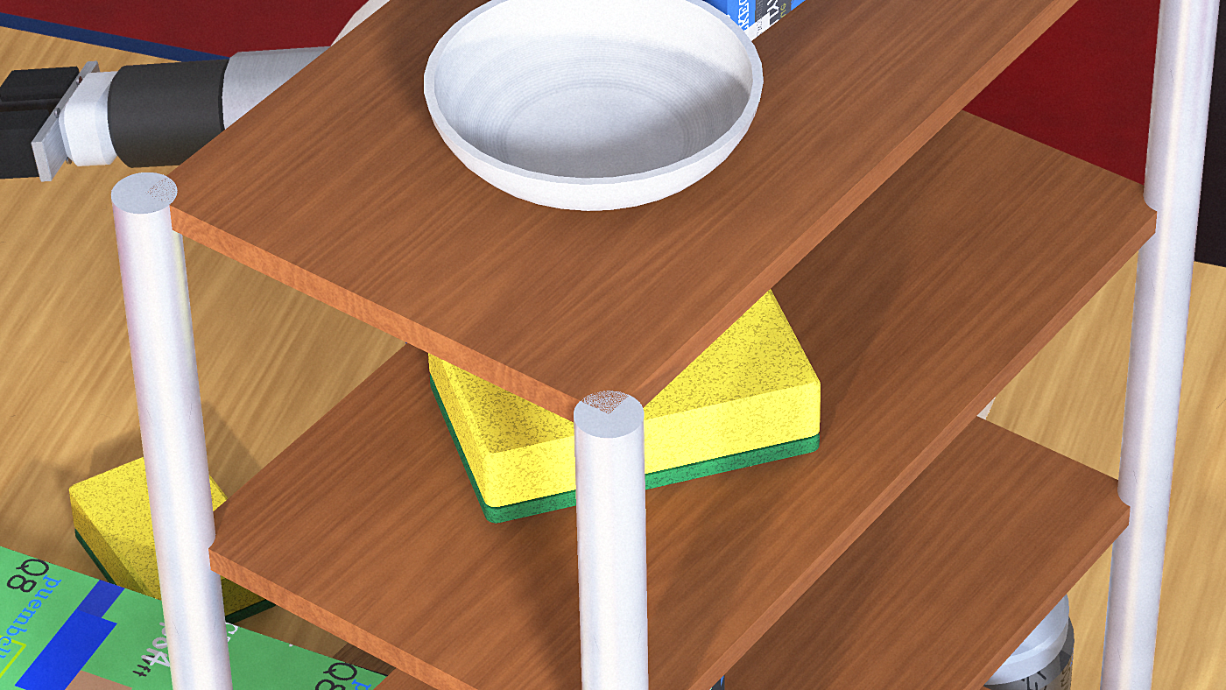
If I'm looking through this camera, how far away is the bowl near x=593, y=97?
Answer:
roughly 1.2 meters
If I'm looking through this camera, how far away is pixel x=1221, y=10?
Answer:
roughly 3.0 meters
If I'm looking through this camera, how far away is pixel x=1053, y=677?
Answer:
roughly 1.7 meters
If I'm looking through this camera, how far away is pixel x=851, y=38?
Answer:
roughly 1.3 meters
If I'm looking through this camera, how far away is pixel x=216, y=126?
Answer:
roughly 1.9 meters
